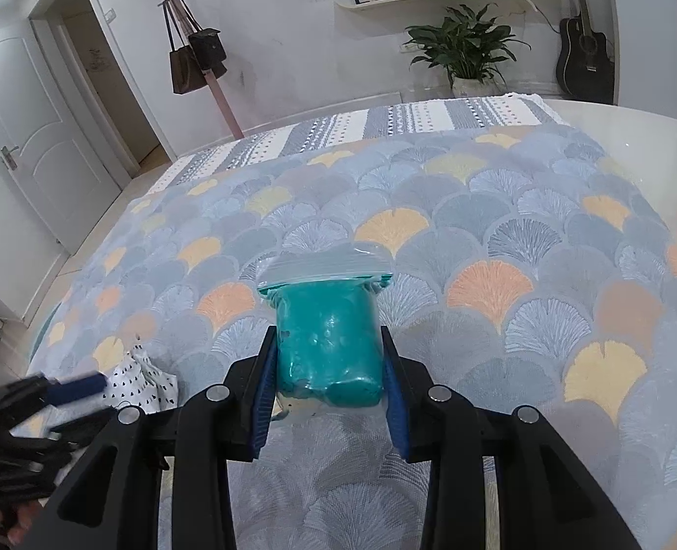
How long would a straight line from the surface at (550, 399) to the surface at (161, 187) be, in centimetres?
62.4
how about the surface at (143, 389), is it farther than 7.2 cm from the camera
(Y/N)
Y
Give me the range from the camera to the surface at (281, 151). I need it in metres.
0.417
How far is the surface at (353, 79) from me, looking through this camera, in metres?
1.361
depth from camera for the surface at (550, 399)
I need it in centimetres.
12.1
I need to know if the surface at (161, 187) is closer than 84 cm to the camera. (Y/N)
Y
